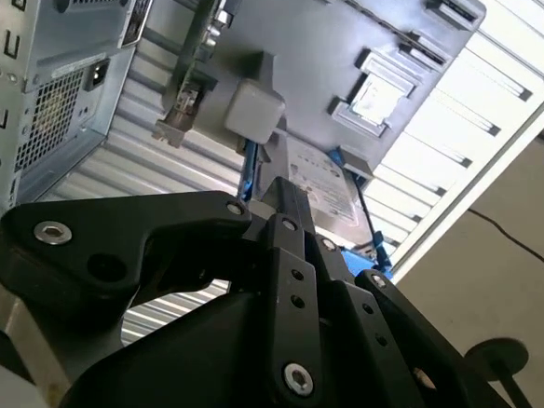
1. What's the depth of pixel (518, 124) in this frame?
36.1 cm
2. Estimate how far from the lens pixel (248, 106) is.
20.7 cm
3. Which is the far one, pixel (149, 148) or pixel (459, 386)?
pixel (149, 148)
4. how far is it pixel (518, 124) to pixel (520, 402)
180.4 cm
